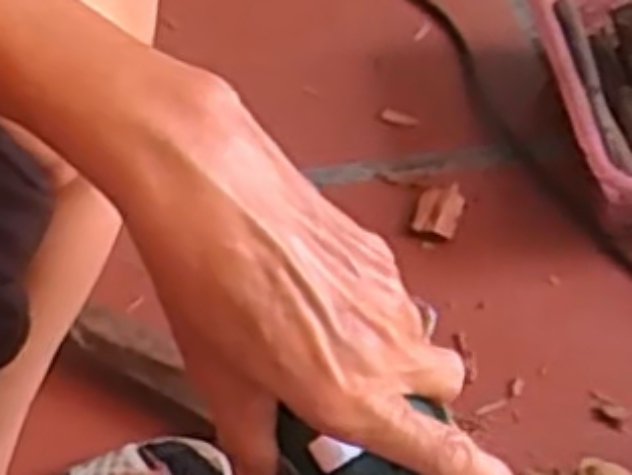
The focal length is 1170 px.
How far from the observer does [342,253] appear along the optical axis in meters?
0.38

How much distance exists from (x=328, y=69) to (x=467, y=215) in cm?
19.4

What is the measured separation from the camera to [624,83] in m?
0.90

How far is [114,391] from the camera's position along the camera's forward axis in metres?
0.74

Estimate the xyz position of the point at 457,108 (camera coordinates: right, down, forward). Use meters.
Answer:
(0.114, -0.104, 0.948)

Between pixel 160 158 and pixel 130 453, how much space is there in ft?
1.31

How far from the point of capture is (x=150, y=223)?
35.2cm

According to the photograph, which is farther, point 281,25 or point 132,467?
point 281,25

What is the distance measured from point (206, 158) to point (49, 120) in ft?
0.16

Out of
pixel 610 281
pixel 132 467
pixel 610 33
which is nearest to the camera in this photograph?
pixel 132 467

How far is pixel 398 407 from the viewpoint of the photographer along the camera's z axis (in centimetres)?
38.2

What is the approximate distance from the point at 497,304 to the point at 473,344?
0.128 ft

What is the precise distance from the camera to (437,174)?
910 millimetres

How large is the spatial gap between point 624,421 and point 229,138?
51.0 cm

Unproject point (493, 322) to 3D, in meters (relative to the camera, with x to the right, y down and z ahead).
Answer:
(0.126, 0.060, 0.826)

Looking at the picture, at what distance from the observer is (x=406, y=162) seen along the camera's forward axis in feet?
3.04

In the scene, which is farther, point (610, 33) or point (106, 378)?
point (610, 33)

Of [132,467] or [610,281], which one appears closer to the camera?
[132,467]

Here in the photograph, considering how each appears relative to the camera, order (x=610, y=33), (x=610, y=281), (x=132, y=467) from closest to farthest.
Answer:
(x=132, y=467) → (x=610, y=281) → (x=610, y=33)

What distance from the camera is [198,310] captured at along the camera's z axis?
0.36 metres

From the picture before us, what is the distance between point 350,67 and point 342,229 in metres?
0.62

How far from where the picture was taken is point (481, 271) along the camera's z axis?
851mm

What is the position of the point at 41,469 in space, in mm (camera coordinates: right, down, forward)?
(-167, 141, 711)
